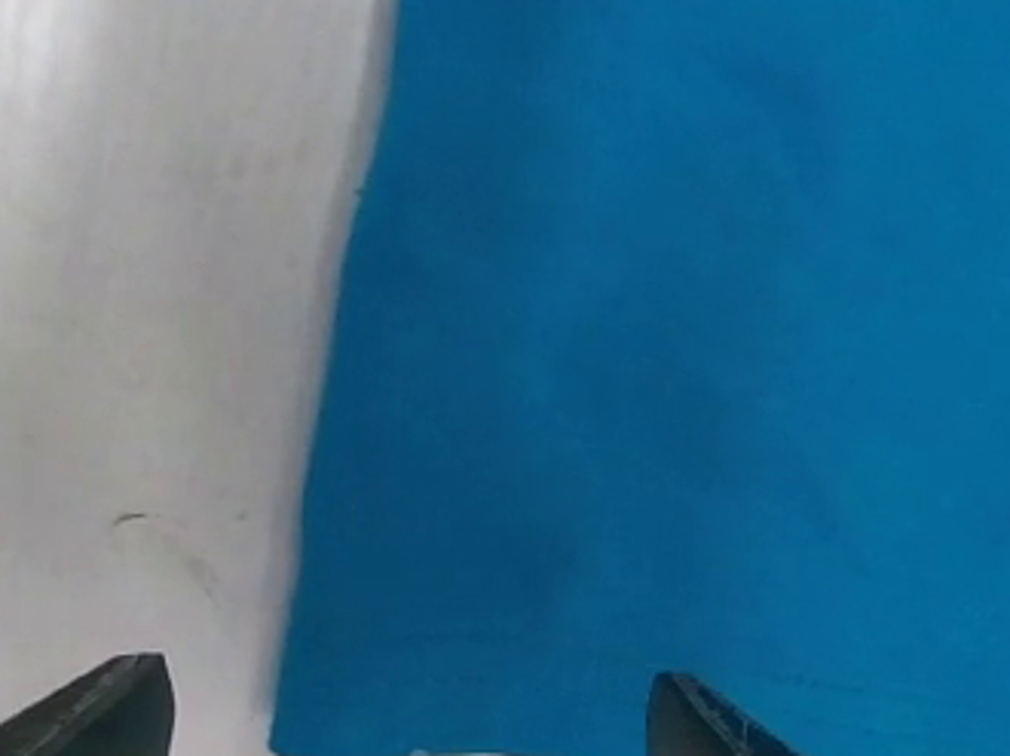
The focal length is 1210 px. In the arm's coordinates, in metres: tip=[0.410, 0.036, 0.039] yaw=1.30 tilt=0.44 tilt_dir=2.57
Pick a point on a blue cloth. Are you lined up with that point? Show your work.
Blue cloth: at (882, 322)
Spot straight below the gripper: (387, 600)
Gap right in the image ≈ 0.069 m
Gap up in the image ≈ 0.037 m
Image right, in the arm's axes = (cos(yaw), sin(yaw)) = (cos(1.30), sin(1.30)) = (0.267, 0.964)
Image up, in the arm's axes = (-sin(yaw), cos(yaw)) = (-0.964, 0.267)
Move = gap right * image right + gap up * image up = 0.069 * (0.267, 0.964) + 0.037 * (-0.964, 0.267) = (-0.017, 0.076) m
New position = tip + move = (0.410, 0.036) + (-0.017, 0.076) = (0.393, 0.112) m
Length of the move = sqrt((-0.017)^2 + 0.076^2) = 0.078 m
Lined up (within 0.02 m)? 0.078 >= 0.02, so no
